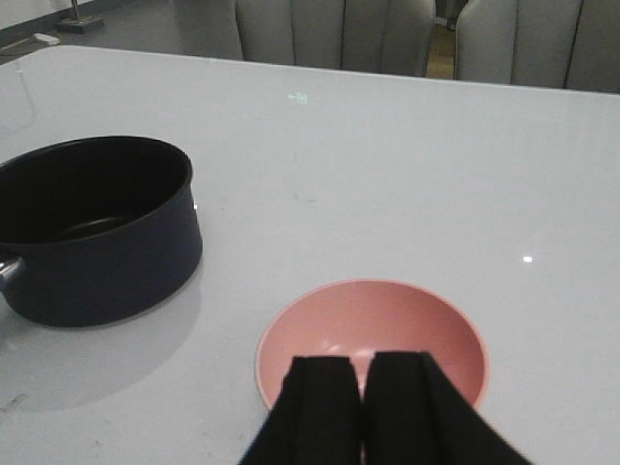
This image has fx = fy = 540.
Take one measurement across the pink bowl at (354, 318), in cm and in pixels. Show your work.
Real span ~ 13.3 cm
Edge pixels: (259, 344), (482, 342)
Span in pixels = sqrt((482 - 259)**2 + (344 - 342)**2) = 223 px
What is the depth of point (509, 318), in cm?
41.6
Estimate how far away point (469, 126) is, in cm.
70.1
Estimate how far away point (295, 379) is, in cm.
10.2
